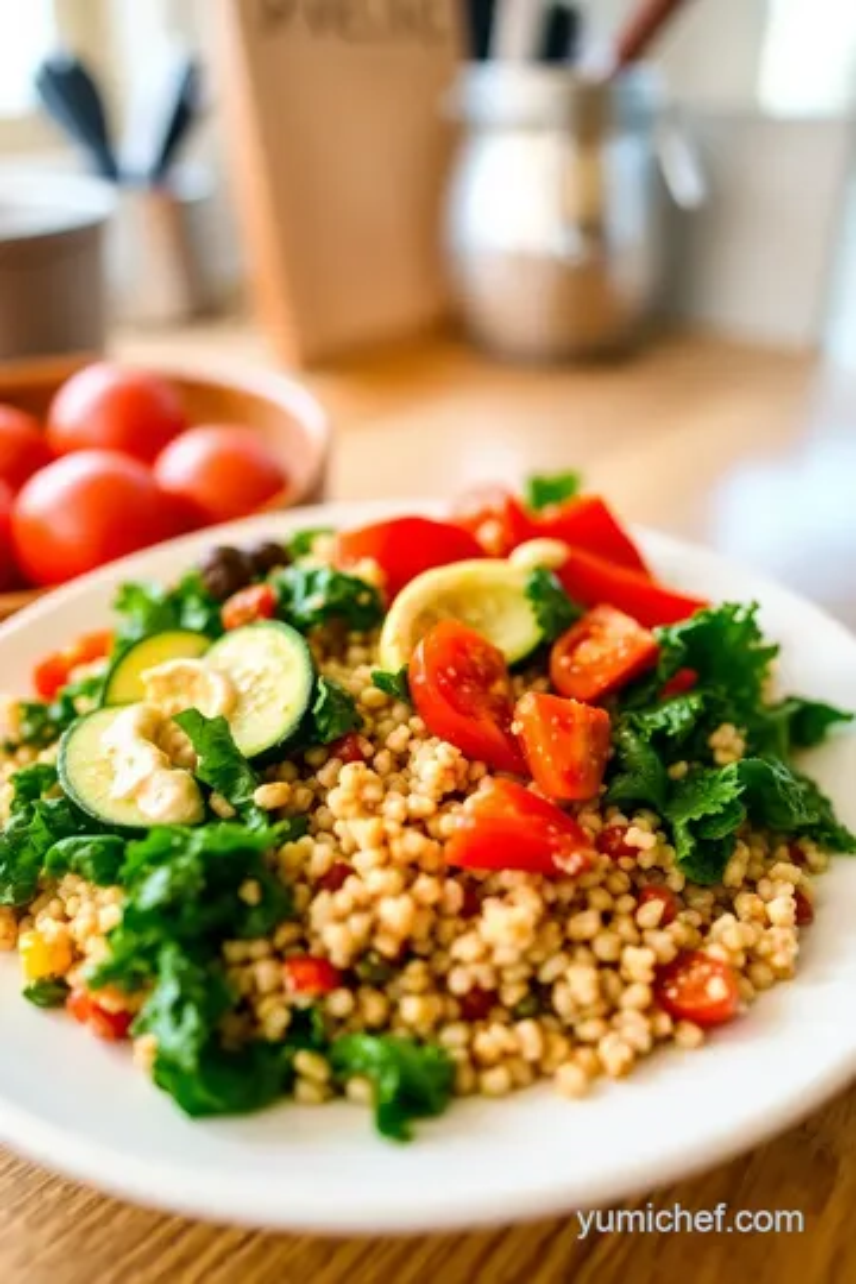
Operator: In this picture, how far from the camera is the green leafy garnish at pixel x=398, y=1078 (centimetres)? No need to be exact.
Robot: 49
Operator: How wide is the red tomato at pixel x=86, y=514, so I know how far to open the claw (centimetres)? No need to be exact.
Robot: 6
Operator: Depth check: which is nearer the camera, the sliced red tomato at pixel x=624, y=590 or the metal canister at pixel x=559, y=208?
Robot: sliced red tomato
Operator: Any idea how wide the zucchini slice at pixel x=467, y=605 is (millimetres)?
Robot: 47
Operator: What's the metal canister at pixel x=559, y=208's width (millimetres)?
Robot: 133
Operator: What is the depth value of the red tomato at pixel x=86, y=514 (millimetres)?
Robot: 706
